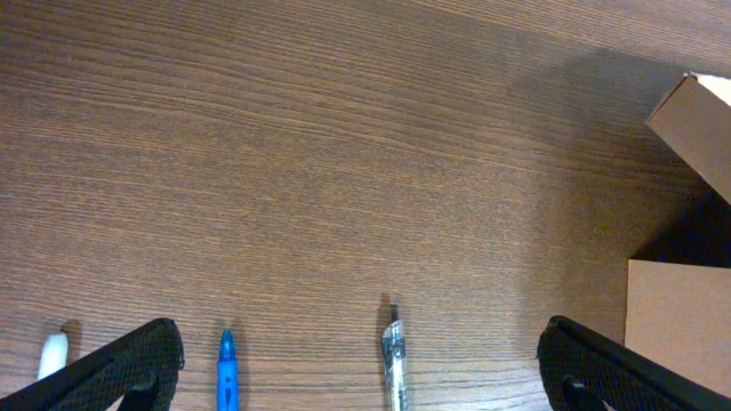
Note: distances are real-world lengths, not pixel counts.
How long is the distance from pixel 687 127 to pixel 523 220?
118 millimetres

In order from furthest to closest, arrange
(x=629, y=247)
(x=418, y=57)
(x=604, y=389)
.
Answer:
(x=629, y=247), (x=418, y=57), (x=604, y=389)

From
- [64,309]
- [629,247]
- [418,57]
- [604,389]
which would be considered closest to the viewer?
[604,389]

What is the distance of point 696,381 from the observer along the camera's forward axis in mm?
215

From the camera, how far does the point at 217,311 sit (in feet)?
0.733

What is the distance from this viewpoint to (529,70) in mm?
275

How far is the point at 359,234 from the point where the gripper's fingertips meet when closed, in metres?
0.148

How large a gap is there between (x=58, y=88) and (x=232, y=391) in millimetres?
203

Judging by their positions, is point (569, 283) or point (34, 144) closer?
point (34, 144)

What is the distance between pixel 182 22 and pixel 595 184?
310mm

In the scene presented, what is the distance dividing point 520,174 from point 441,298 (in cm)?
10.6

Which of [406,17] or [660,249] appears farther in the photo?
[660,249]

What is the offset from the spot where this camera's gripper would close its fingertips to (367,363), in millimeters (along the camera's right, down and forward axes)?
(2, 68, 144)

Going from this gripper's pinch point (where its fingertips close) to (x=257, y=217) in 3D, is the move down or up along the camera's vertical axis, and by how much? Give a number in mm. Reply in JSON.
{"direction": "up", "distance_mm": 27}

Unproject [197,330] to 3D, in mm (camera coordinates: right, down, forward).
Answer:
(-101, 74, 221)

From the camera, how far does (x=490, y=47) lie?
27.0 centimetres

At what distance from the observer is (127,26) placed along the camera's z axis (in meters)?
0.223

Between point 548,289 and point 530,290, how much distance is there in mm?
15

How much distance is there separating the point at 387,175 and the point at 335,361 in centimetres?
12.5

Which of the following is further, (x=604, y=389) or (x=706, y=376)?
(x=706, y=376)

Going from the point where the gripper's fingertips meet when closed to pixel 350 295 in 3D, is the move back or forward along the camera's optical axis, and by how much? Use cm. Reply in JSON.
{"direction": "forward", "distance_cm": 14.4}

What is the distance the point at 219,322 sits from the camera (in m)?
0.223

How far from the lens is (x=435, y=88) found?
25.9cm

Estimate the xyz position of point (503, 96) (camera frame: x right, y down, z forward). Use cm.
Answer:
(10.0, -8.0, 26.9)

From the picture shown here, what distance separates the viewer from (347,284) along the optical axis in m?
0.240

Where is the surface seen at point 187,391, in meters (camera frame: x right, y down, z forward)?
(-0.106, 0.109, 0.217)

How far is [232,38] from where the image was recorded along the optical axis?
0.770 feet
